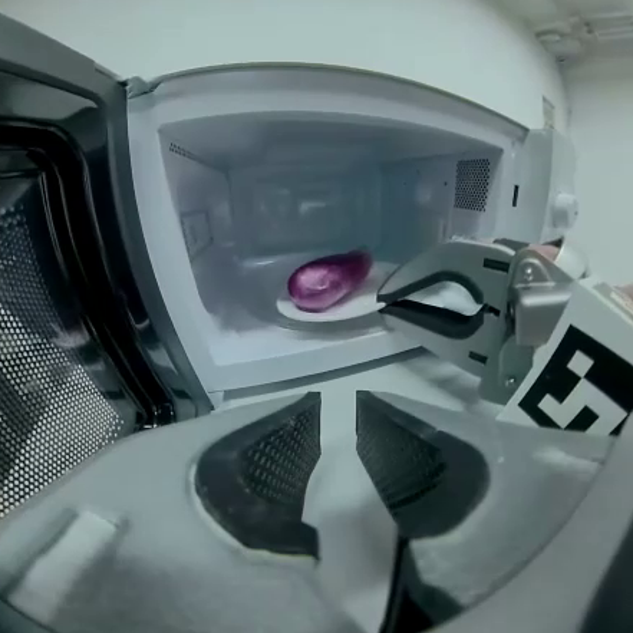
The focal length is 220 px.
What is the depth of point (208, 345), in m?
0.157
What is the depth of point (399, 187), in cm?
34.6
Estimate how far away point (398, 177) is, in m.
0.345
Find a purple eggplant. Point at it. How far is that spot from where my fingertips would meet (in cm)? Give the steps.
Where the fingertips would meet: at (356, 386), depth ≈ 11.0 cm
Purple eggplant: at (325, 280), depth ≈ 19.1 cm
Ahead = object depth - fingertip depth = 19.1 - 11.0 = 8.1 cm
Right of the fingertips ≈ -2.2 cm
Down from the fingertips ≈ -5.9 cm
Total distance = √(ahead² + right² + down²) = √(8.1² + (-2.2)² + (-5.9)²) = 10.3 cm
